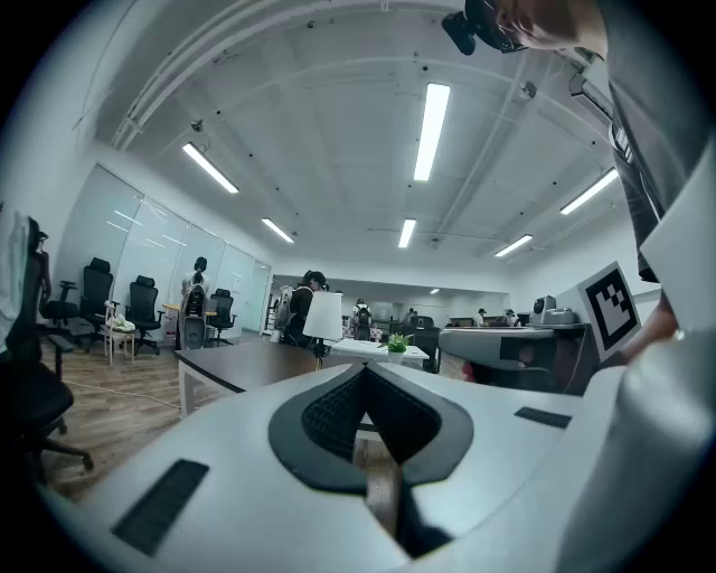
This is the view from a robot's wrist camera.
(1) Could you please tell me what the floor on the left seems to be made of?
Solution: Wood or wood-look planks
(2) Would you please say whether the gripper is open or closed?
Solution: It looks closed at the tips.
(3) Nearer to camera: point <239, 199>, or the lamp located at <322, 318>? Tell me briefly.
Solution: The nearer one is the lamp located at <322, 318>.
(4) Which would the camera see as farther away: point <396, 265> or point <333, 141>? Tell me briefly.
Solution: Looks like point <396, 265>.
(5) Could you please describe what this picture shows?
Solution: A fisheye view from a gripper shows a bright office-like room with desks, black office chairs, a white lamp, a small green plant and several people, one of them standing close by on the right.
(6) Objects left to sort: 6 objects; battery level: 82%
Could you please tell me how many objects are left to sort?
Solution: There are 6 objects left to sort.
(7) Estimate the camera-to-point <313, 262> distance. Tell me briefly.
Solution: 5.46 m, roughly.
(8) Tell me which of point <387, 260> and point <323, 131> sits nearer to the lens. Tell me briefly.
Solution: I'd say point <323, 131>.
